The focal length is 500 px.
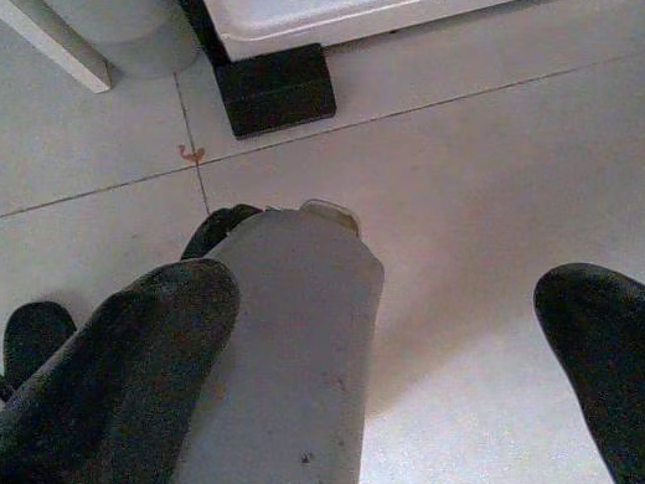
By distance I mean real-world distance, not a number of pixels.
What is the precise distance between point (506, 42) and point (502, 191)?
160 mm

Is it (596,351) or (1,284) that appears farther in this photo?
(1,284)

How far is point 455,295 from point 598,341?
0.45m

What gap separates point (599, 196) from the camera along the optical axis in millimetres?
517

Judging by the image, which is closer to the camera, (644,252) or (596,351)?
(596,351)

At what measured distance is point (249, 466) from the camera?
0.307ft

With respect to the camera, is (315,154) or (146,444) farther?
(315,154)

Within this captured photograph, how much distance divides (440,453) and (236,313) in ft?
1.55

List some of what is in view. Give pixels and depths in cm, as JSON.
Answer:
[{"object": "pale bottle", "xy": [288, 355], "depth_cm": 11.7}]

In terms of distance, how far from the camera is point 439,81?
51.7 centimetres

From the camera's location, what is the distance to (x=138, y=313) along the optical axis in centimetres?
7.4

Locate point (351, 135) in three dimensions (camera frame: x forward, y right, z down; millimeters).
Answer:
(519, 31, -111)

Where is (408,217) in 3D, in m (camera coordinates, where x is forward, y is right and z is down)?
(0.519, 0.091, -0.025)

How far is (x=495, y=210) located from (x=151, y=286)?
48.6 centimetres

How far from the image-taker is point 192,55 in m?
0.52

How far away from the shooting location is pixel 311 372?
0.384 feet

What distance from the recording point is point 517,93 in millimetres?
519

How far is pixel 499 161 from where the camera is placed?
0.52 m
